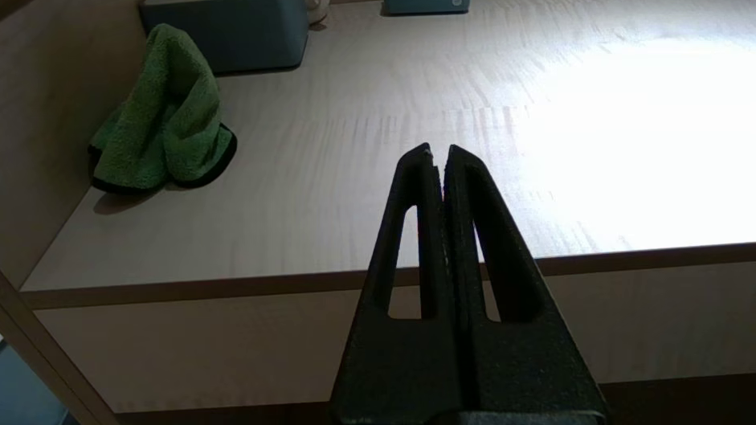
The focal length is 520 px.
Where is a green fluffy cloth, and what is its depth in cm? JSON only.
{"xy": [163, 140], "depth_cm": 43.6}
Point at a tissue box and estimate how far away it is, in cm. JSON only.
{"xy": [406, 2], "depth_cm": 69.7}
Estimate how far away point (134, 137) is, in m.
0.43
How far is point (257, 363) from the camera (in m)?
0.42
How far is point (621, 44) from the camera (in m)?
0.60
